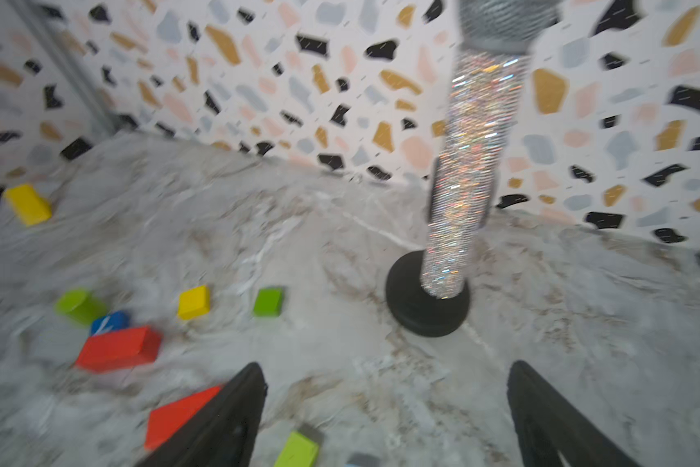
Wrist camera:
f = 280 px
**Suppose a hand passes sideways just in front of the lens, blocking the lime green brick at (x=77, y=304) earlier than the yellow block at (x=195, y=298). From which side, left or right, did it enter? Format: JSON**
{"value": "left"}

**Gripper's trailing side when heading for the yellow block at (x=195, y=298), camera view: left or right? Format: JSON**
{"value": "right"}

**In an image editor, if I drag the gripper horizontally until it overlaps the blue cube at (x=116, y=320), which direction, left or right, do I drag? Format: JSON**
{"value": "left"}

